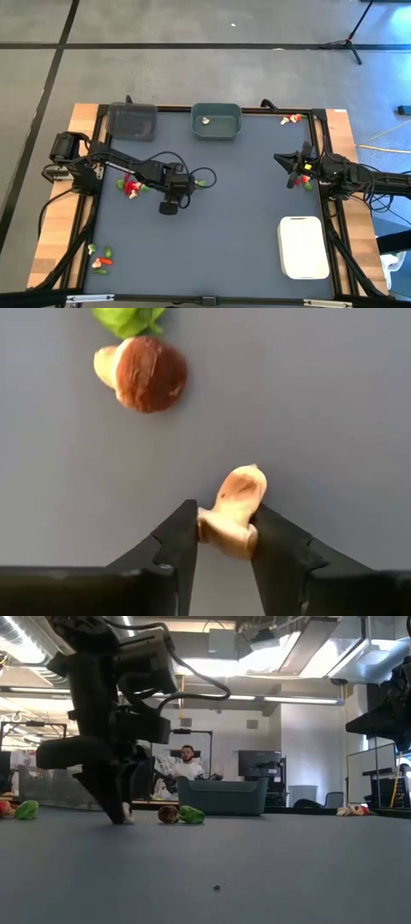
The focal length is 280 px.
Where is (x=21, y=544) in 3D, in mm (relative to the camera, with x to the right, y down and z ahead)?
(-90, 41, 133)

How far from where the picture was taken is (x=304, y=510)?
0.370 ft

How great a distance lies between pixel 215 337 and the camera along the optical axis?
0.11 meters

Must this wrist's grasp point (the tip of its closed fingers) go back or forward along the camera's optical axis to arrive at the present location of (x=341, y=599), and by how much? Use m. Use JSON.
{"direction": "back", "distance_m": 0.062}

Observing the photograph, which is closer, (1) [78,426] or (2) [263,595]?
(2) [263,595]

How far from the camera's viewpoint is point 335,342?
0.10 metres

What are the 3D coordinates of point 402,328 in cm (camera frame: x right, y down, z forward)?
(7.1, -4.8, 10.1)

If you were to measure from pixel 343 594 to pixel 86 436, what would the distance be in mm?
112

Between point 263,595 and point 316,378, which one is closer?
point 263,595

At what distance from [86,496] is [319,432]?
10.4 cm

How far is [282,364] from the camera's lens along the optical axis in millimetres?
107

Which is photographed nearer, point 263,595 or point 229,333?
point 263,595

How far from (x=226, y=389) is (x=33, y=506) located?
105 mm

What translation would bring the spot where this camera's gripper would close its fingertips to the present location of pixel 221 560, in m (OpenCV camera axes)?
(-0.001, 0.023, 0.010)

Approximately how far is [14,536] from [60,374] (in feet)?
0.27

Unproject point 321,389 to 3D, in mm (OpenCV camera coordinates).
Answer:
(44, -28, 107)

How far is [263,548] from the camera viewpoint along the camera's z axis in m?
0.09

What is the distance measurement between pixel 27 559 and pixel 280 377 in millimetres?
144

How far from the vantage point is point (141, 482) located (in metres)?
0.12

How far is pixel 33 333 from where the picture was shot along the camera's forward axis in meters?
0.12

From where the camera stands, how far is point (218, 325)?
0.11 metres

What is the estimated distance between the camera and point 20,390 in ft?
0.40

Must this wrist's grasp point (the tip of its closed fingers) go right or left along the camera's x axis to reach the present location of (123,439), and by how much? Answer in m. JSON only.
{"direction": "left", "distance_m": 0.043}

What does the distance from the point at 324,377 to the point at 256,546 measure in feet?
0.22

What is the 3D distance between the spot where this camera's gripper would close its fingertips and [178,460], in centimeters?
2.9
